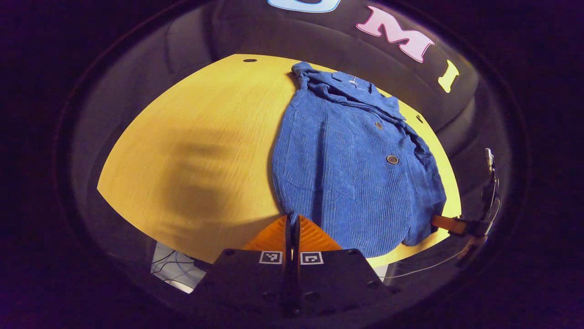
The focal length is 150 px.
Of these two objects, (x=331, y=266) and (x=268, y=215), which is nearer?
(x=331, y=266)

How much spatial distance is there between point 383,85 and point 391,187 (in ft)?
1.80

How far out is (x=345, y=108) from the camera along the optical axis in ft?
0.89

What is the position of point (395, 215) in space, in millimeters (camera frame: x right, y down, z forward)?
(142, 73, 151)

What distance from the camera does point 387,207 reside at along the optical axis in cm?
16.1

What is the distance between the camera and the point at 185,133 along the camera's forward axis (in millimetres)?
186

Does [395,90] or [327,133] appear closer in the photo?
[327,133]

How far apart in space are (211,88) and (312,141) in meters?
0.29

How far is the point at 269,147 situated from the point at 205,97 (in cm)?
21.4

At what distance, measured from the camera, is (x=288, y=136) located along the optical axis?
0.20m

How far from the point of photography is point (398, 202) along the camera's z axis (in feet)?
0.53

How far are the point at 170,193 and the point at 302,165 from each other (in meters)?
0.18

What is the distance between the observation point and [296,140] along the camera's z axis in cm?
20.5

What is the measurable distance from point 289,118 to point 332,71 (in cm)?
42.9

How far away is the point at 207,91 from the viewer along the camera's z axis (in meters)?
0.25

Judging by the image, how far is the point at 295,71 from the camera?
31.1cm

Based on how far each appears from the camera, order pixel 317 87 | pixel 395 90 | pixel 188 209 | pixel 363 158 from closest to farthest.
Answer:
pixel 188 209 < pixel 363 158 < pixel 317 87 < pixel 395 90

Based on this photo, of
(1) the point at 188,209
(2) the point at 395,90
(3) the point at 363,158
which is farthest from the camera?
(2) the point at 395,90

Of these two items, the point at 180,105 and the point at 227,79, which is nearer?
the point at 180,105

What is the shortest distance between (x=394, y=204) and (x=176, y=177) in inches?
11.92

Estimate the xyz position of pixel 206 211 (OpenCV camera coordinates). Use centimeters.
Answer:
(-9.7, 5.6, 14.0)

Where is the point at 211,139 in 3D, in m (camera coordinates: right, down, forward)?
(-0.118, -0.049, 0.190)

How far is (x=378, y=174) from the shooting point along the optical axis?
0.644ft
